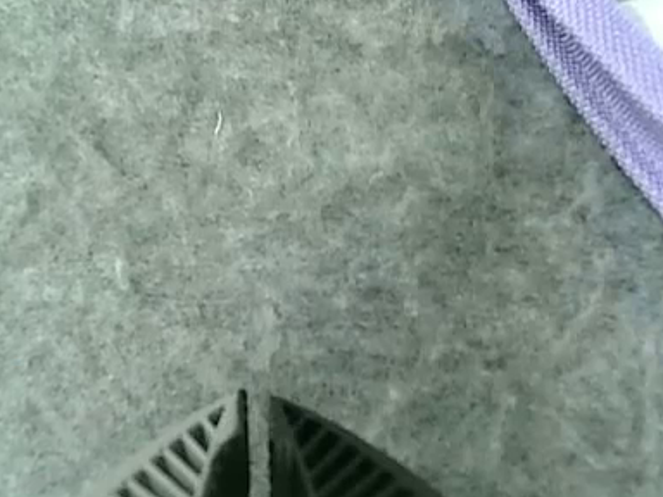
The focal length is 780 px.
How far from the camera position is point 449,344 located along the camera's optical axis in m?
0.157

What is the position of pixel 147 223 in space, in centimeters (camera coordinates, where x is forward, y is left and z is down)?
(16.2, 3.8, -0.5)

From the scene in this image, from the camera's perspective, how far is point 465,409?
15.3 cm

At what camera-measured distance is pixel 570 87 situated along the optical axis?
0.563 ft

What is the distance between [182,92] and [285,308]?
0.176ft

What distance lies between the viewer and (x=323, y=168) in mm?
168

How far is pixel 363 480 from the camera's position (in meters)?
0.109

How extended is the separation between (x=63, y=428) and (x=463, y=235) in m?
0.090

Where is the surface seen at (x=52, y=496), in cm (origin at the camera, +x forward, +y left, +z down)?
(14.5, 5.3, 4.7)

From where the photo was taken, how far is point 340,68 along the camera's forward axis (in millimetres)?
175

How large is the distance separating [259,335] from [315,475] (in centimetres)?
4.9

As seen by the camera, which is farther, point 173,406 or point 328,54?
point 328,54

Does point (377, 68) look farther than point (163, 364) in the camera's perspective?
Yes

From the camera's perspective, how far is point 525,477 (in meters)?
0.150

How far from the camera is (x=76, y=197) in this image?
16.3cm

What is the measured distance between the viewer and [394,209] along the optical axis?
0.165m

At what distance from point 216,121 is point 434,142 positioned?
1.86 inches

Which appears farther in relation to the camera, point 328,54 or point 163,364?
point 328,54

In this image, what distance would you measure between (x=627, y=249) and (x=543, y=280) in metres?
0.019

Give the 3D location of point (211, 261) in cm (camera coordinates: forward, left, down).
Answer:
(16.0, 2.5, 0.3)
